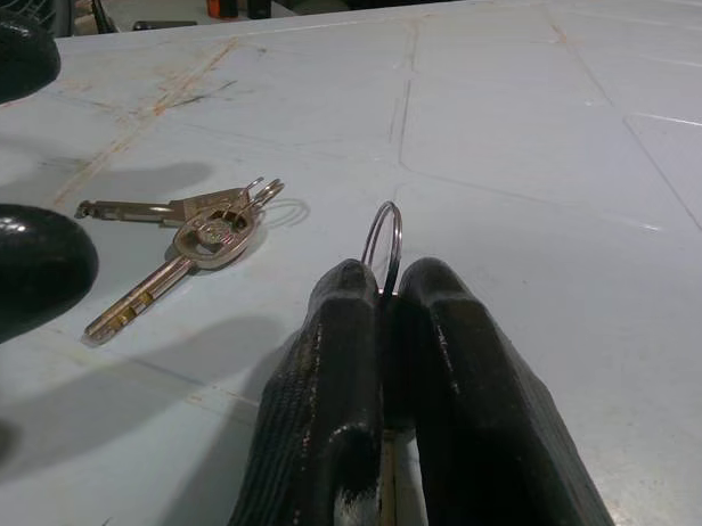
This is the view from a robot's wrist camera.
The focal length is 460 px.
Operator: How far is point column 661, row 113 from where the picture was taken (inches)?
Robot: That's 9.4 inches.
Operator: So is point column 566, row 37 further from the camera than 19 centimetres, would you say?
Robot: yes
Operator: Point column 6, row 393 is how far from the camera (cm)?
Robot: Depth: 10.6 centimetres.
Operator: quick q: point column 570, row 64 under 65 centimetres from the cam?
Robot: yes
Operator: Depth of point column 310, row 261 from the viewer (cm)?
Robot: Roughly 14.3 centimetres.
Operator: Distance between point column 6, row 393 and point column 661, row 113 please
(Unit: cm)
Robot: 29.8 centimetres or so.
